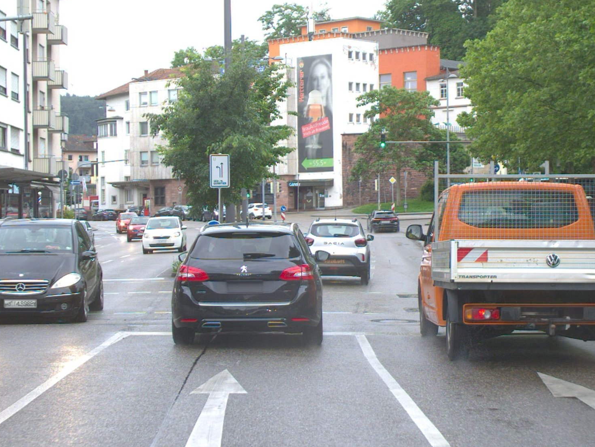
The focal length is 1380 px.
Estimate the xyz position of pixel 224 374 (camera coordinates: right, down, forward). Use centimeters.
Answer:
(-69, 142, 1308)

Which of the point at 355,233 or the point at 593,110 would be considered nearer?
the point at 355,233

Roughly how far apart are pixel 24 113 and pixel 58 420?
218 ft

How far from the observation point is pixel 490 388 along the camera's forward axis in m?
12.4

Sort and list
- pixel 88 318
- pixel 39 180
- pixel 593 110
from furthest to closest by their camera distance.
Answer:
pixel 39 180 > pixel 593 110 > pixel 88 318

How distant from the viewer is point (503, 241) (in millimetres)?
15233

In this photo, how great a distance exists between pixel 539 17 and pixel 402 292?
20.8m

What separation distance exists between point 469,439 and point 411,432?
0.57 metres

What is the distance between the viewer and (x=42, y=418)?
33.8 feet

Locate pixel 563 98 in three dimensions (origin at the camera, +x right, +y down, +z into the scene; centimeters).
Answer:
(1027, -478, 5343)

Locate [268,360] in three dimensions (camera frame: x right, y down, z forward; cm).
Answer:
(-30, 143, 1448)

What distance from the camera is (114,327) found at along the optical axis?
64.1 feet

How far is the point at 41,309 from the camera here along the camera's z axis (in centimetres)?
2109

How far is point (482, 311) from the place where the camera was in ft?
43.2

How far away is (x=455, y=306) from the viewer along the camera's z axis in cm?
1529

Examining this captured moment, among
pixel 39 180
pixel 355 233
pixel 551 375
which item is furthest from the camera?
pixel 39 180

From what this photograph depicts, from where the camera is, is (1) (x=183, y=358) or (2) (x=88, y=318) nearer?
(1) (x=183, y=358)

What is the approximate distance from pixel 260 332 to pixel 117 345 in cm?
206

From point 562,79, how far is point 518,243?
3480 cm

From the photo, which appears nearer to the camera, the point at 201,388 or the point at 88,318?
the point at 201,388

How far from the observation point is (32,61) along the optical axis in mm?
77871

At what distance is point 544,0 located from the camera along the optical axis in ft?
171

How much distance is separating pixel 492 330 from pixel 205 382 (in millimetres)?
2838
